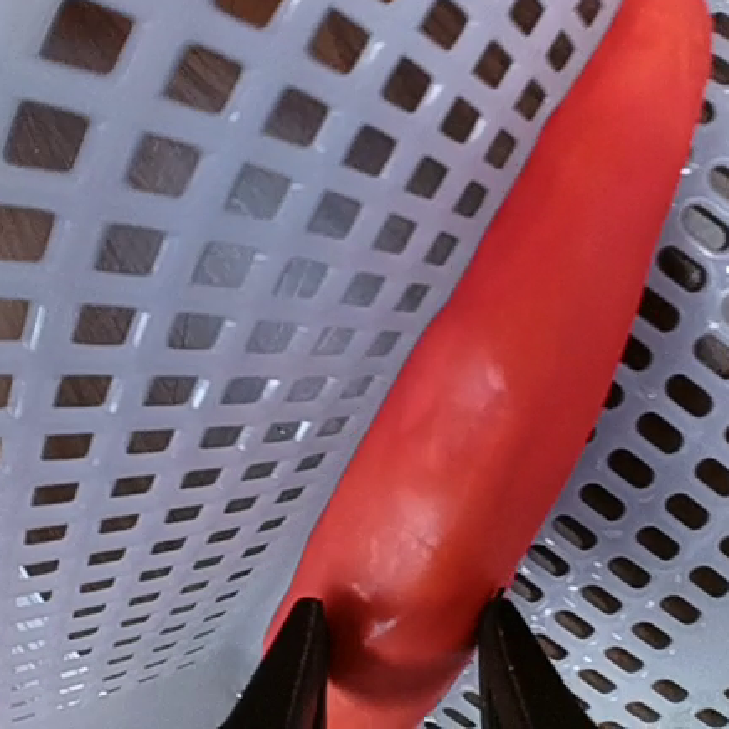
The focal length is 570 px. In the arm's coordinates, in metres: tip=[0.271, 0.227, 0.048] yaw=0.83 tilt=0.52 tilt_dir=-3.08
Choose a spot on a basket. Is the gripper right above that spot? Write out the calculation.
Basket: at (64, 185)
Where the gripper would land: (414, 627)
Gap right in the image ~ -0.024 m
Gap up in the image ~ 0.073 m
Image right, in the arm's axes = (cos(yaw), sin(yaw)) = (cos(0.83), sin(0.83)) = (0.675, 0.738)
Image up, in the arm's axes = (-sin(yaw), cos(yaw)) = (-0.738, 0.675)
Move = gap right * image right + gap up * image up = -0.024 * (0.675, 0.738) + 0.073 * (-0.738, 0.675) = (-0.070, 0.032) m
New position = tip + move = (0.271, 0.227) + (-0.070, 0.032) = (0.201, 0.259) m
Distance to move = sqrt((-0.070)**2 + 0.032**2) = 0.077 m
Lined up (within 0.02 m)? 0.077 >= 0.02, so no
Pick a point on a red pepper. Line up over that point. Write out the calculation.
Red pepper: at (461, 465)
Where the gripper would land: (414, 627)
Gap right in the image ~ 0.012 m
Gap up in the image ~ 0.036 m
Image right, in the arm's axes = (cos(yaw), sin(yaw)) = (cos(0.83), sin(0.83)) = (0.675, 0.738)
Image up, in the arm's axes = (-sin(yaw), cos(yaw)) = (-0.738, 0.675)
Move = gap right * image right + gap up * image up = 0.012 * (0.675, 0.738) + 0.036 * (-0.738, 0.675) = (-0.018, 0.033) m
New position = tip + move = (0.271, 0.227) + (-0.018, 0.033) = (0.253, 0.260) m
Distance to move = sqrt((-0.018)**2 + 0.033**2) = 0.038 m
Lined up to begin with (within 0.02 m)? 0.038 >= 0.02, so no
